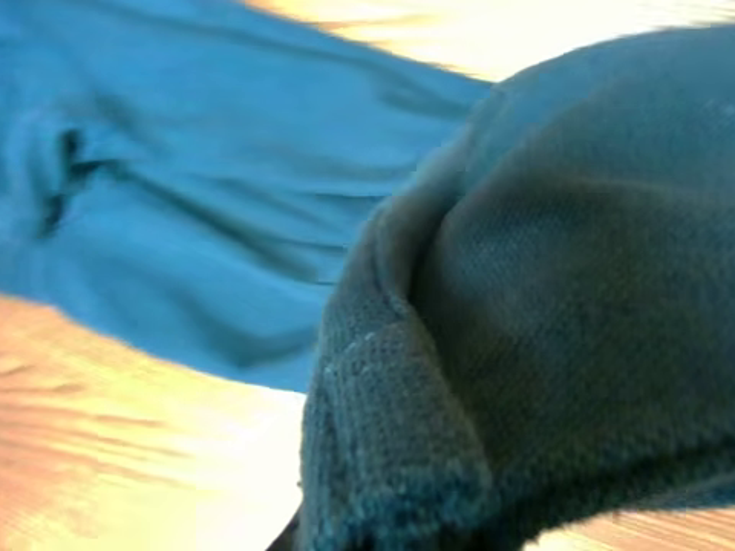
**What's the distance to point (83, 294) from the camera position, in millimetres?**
approx. 337 mm

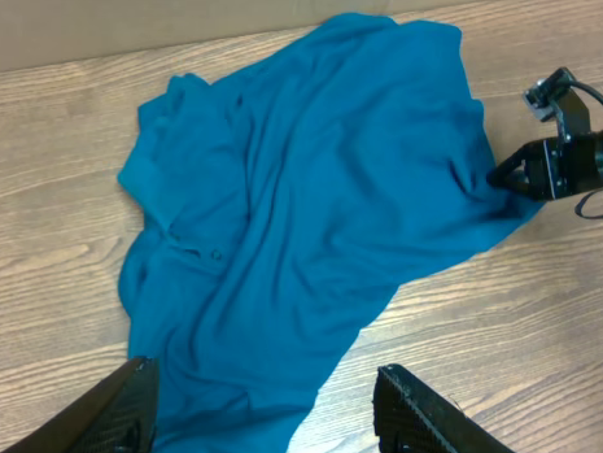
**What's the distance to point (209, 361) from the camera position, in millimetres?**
approx. 452 mm

